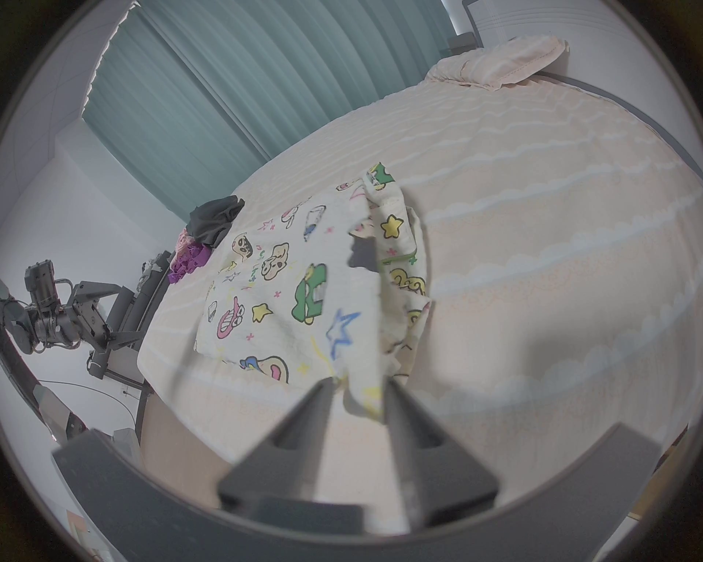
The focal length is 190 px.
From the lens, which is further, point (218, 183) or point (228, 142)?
point (218, 183)

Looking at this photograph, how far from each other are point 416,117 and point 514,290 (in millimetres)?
474

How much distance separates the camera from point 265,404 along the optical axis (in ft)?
0.461

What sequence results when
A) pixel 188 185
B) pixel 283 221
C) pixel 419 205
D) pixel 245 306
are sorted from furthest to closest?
1. pixel 188 185
2. pixel 283 221
3. pixel 419 205
4. pixel 245 306

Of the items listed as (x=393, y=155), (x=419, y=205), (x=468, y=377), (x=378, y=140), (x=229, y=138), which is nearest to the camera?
(x=468, y=377)

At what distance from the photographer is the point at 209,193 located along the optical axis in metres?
1.639

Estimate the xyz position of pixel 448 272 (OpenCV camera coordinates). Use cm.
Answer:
(7.1, -0.7, 12.9)

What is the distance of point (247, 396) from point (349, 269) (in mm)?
165

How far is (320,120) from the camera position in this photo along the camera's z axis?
1.147m

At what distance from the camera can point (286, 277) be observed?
0.149 m

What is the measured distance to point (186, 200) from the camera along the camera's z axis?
5.482 ft

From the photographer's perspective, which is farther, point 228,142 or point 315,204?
point 228,142

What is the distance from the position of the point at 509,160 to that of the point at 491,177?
0.045 meters

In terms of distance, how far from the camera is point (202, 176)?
57.73 inches

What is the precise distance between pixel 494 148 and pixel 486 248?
7.00 inches

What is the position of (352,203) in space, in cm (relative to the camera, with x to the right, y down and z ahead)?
(0.1, -5.8, 13.4)

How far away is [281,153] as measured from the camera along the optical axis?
1099 millimetres

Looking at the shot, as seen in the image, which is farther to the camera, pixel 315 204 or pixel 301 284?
pixel 315 204

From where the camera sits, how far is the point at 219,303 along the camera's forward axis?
183 mm

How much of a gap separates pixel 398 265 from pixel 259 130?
5.828 feet

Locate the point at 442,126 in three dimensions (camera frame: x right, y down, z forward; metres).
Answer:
(0.167, -0.286, 0.266)

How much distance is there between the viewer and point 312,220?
6.25 inches

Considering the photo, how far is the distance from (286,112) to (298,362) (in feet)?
5.607
